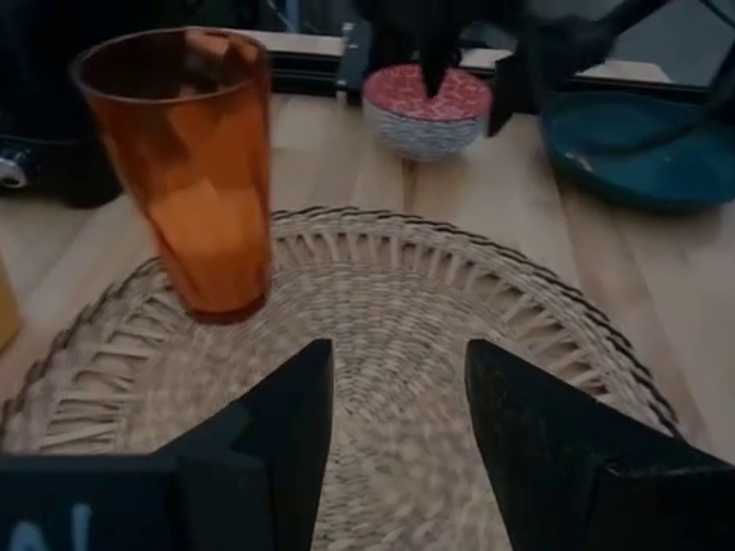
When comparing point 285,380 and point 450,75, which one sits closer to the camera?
point 285,380

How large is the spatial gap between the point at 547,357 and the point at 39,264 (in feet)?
1.20

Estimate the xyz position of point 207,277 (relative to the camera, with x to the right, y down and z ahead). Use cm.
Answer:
(-9.5, 0.1, 29.3)

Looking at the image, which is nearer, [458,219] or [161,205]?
[161,205]

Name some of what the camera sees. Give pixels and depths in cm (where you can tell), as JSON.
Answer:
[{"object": "pink bowl", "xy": [427, 112]}, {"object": "placemat", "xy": [375, 335], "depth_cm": 32.4}]

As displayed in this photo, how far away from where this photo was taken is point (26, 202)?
1.361ft

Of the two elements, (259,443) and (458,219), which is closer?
(259,443)

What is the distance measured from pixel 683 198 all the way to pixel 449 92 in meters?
0.24

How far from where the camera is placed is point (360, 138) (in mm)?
510

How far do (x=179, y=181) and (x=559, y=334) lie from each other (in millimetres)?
253

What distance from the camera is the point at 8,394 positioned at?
28.3cm

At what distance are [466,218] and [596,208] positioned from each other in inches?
4.79

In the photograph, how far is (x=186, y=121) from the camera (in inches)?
8.71

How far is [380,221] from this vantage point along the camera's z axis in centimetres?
40.9

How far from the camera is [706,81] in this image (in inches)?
22.29

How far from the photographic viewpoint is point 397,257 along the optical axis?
379 mm

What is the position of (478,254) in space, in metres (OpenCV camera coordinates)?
(0.085, -0.016, 0.382)

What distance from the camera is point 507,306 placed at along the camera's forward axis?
348 mm
